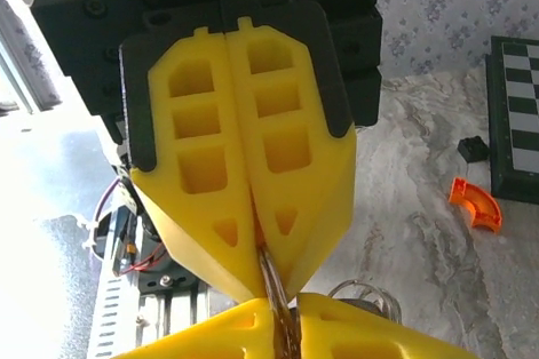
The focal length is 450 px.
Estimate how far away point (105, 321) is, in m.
0.502
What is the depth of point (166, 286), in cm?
51.9
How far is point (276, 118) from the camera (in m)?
0.102
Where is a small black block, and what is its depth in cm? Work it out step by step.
Position in the image: (472, 148)
Edges: (459, 152), (486, 147)
Apparent span = √((486 - 459)² + (152 - 147)²) = 27 px
Real span ≈ 3.9 cm
Depth = focal length · real span / apparent span = 450 · 3.9 / 27 = 65.0 cm
